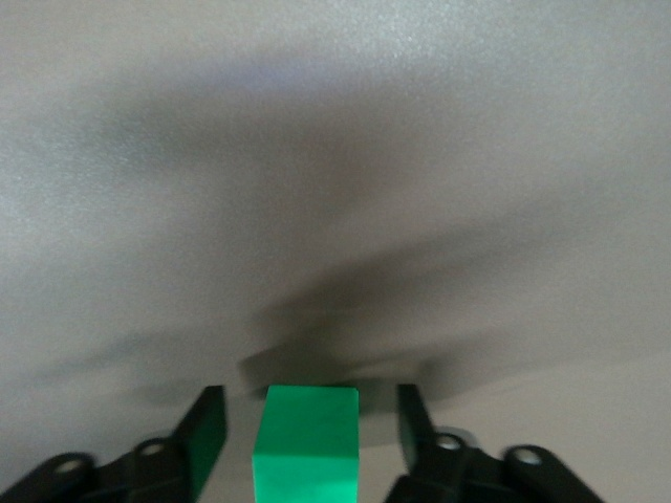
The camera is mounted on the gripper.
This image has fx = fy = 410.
Question: Need depth of point 352,396 from the camera. No need to be exact.
Answer: 0.16 m from the camera.

Question: Need depth of point 113,435 from the camera. No need to be exact.
Answer: 0.18 m from the camera.

Question: Need depth of point 262,239 from the camera. No need to be exact.
Answer: 0.14 m from the camera.

